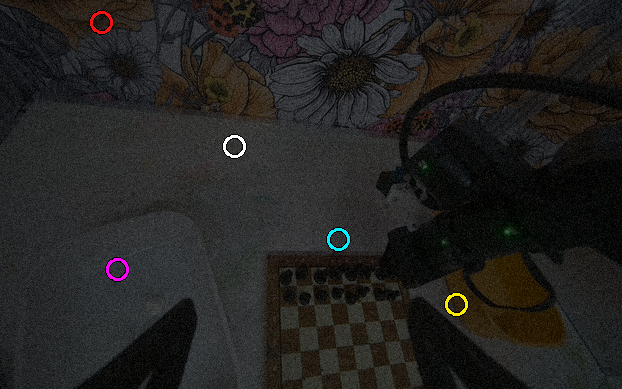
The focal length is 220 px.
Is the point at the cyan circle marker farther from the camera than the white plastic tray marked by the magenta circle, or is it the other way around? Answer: The point at the cyan circle marker is further away.
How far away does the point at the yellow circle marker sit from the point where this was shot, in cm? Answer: The point at the yellow circle marker sits about 38.8 centimeters away.
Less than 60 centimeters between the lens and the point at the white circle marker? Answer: Yes
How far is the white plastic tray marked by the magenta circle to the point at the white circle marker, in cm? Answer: It's about 27.0 centimeters.
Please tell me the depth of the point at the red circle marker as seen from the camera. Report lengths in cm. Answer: I'd say 36.3 centimeters.
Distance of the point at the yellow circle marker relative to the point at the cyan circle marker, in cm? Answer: Straight line: 23.3 centimeters.
